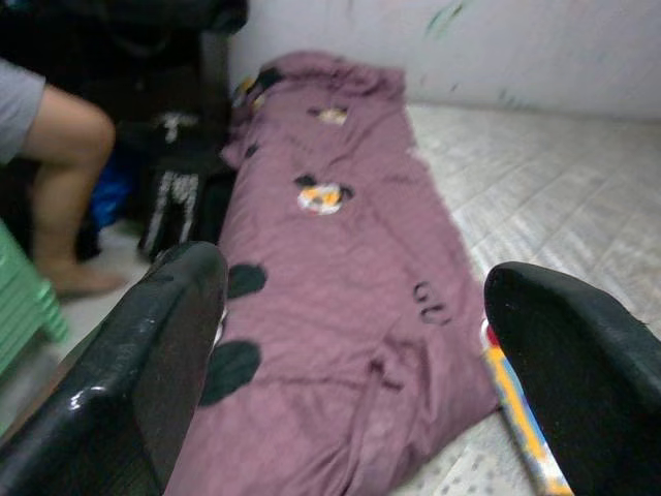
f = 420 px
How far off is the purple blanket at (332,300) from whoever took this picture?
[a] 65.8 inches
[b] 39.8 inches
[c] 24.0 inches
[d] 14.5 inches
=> [c]
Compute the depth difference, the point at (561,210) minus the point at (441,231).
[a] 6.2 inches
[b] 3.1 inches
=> [a]
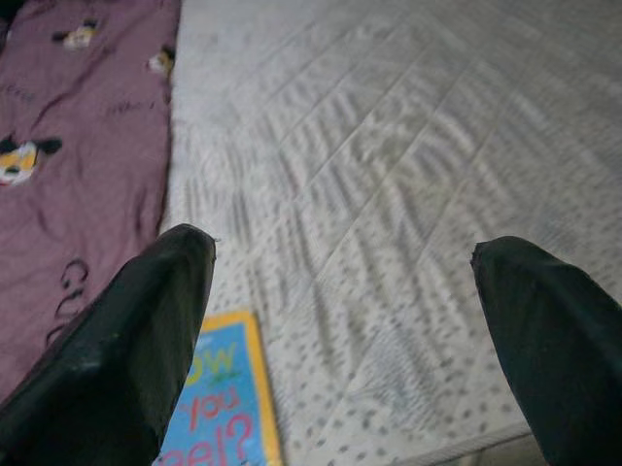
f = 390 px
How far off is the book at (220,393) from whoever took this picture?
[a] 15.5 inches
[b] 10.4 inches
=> [a]
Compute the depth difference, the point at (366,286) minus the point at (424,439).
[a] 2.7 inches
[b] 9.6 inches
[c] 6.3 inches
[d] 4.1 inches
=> [d]
